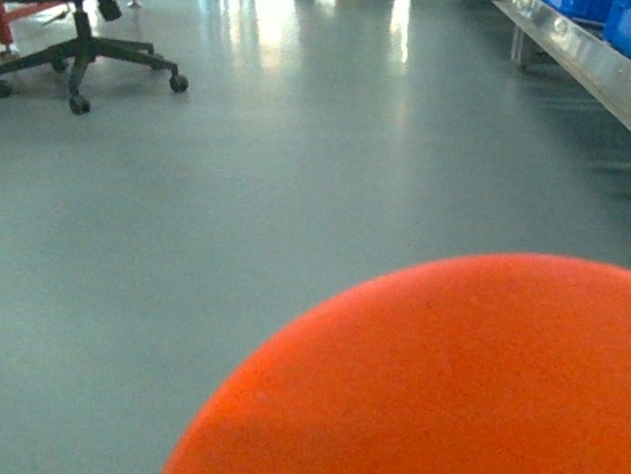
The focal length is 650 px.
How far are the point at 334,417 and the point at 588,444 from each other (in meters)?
0.03

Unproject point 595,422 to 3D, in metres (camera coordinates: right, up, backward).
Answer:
(0.032, -0.022, -0.071)

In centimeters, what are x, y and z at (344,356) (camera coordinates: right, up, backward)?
(0.4, -1.6, -8.3)

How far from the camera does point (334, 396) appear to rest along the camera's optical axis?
0.08 m

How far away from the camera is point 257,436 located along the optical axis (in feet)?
0.26

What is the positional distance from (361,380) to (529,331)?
0.89 inches

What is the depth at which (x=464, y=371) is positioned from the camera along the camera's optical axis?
7.8cm

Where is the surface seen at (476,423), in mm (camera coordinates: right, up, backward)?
(19, -22, -73)

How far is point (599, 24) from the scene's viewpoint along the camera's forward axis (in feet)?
5.17

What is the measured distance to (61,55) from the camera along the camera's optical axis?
2.37 metres

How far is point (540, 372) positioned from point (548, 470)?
0.49 inches

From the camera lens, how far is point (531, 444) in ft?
0.23

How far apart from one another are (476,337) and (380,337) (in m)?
0.01

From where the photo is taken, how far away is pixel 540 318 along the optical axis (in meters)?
0.08

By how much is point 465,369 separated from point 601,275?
27 millimetres

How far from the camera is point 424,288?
90mm

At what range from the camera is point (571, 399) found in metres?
0.07
